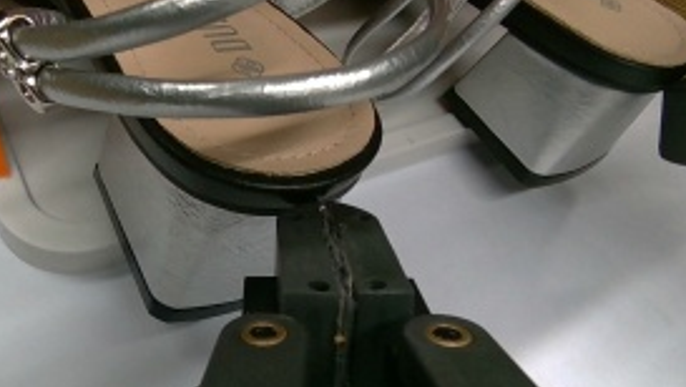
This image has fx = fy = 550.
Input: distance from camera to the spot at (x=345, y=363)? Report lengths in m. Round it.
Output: 0.07
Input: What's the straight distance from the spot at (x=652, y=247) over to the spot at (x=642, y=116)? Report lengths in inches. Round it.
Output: 3
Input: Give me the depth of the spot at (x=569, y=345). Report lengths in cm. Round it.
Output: 19
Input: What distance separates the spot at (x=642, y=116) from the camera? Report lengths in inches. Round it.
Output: 11
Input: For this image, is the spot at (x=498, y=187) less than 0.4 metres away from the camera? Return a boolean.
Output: true
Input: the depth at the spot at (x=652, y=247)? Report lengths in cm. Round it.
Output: 23
